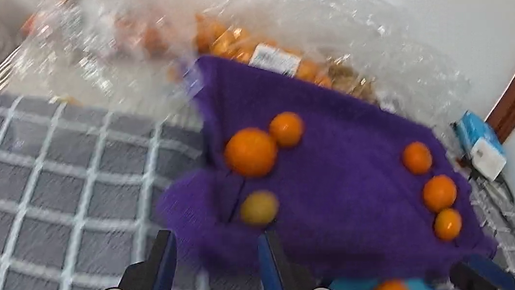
- the large orange at 250,151_width: 40 mm
- range to the grey checked bed cover at 23,202: 172 mm
- the purple towel at 352,212 range from camera: 243 mm
